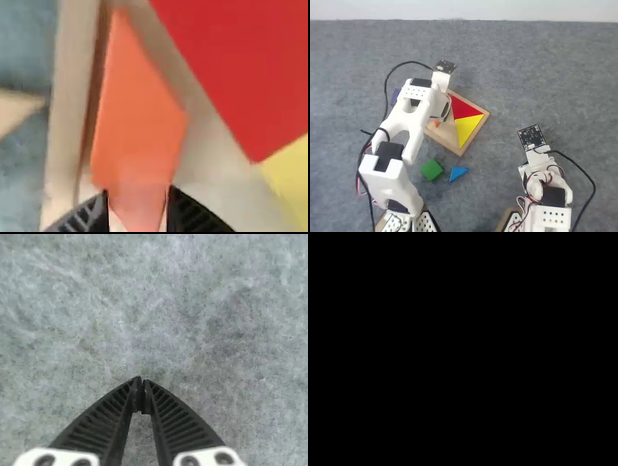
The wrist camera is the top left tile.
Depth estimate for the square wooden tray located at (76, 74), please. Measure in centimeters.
12.0 centimeters.
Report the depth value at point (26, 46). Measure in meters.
0.122 meters.
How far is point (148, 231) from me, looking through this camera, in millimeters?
130 millimeters.
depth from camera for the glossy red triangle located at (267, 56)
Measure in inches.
4.6 inches.
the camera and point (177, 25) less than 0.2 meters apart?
Yes.
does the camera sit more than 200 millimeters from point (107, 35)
No.
